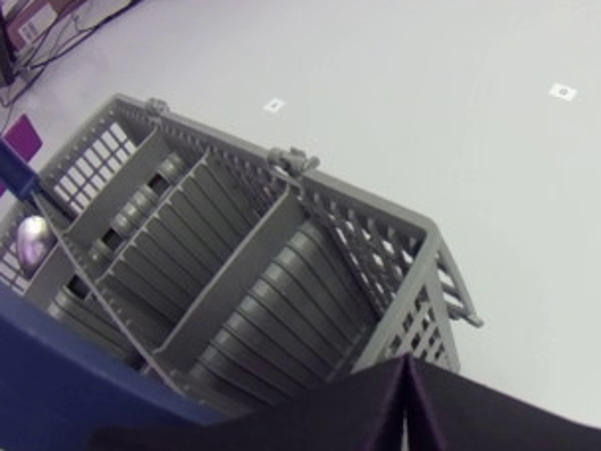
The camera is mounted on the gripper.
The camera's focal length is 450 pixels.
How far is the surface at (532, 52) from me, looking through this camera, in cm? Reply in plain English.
The z-distance from the camera to the surface at (532, 52) is 30.7 cm.
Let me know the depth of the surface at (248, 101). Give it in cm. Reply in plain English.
Measured from the camera, the surface at (248, 101) is 40.3 cm away.
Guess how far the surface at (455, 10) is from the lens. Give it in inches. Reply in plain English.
The surface at (455, 10) sits 15.0 in from the camera.
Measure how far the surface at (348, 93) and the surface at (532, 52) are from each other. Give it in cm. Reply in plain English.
The straight-line distance between the surface at (348, 93) and the surface at (532, 52) is 15.4 cm.
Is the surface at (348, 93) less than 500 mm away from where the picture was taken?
Yes
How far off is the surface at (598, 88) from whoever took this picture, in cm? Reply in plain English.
The surface at (598, 88) has a depth from the camera of 26.2 cm.
